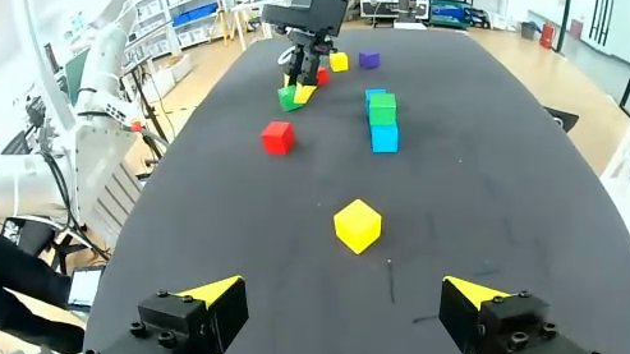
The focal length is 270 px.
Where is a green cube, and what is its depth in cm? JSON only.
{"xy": [384, 102], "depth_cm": 30.2}
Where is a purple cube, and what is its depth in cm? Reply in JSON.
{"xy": [368, 60], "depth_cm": 50.0}
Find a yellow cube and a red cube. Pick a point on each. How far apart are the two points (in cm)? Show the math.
Yellow cube: at (358, 224), depth ~ 22.5 cm
Red cube: at (277, 137), depth ~ 32.0 cm
Gap in the image plane ~ 13.4 cm
Depth gap = 32.0 - 22.5 = 9.5 cm
Straight-line distance = sqrt(gap in the image plane**2 + depth gap**2) = sqrt(13.4**2 + 9.5**2) = 16.4 cm
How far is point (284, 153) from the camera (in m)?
0.34
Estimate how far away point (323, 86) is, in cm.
46.7
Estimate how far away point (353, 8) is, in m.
3.38
